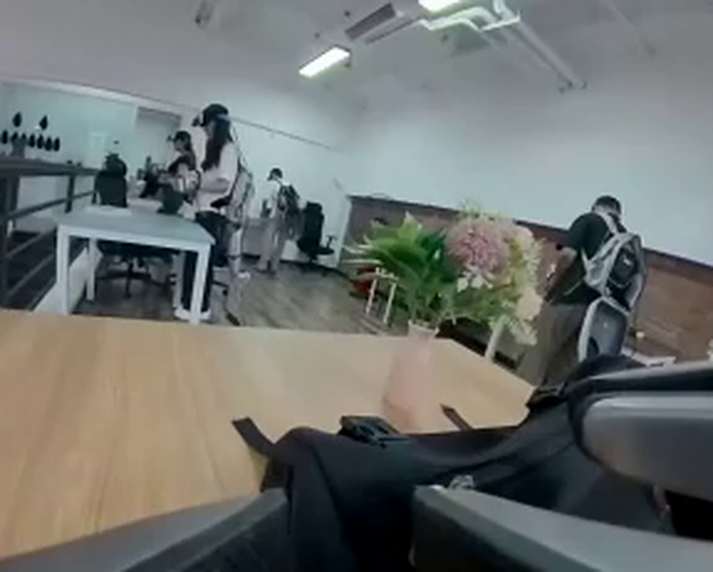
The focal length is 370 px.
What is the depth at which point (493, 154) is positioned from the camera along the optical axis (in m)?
3.774

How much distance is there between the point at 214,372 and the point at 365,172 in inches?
220.15

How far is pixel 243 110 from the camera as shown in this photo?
17.334ft

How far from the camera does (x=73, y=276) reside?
2.487 metres

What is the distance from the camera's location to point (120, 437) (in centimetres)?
32.1

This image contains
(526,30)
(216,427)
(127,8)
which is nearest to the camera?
(216,427)

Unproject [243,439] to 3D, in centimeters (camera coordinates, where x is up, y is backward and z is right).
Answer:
(-16.8, -37.8, -12.4)

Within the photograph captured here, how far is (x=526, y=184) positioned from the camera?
11.311 ft

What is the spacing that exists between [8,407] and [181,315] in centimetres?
260.2

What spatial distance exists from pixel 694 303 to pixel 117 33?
7.172 metres

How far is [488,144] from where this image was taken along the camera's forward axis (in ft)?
12.574

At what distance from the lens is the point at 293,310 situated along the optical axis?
144.52 inches

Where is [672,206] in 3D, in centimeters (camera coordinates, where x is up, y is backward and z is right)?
(63.6, -233.8, 239.1)

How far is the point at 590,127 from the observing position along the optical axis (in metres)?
2.920

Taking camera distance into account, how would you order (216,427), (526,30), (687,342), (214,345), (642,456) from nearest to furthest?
1. (642,456)
2. (216,427)
3. (214,345)
4. (687,342)
5. (526,30)

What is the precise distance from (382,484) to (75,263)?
3.421m

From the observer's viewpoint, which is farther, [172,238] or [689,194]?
[689,194]

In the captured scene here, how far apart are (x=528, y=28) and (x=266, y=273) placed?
161.12 inches

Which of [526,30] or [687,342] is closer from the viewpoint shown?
[687,342]

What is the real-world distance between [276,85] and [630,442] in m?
6.261

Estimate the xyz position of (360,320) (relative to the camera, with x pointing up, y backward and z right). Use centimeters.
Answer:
(-36.5, -391.1, 4.0)

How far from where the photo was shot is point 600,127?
9.337 ft

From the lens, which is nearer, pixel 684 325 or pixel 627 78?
pixel 684 325
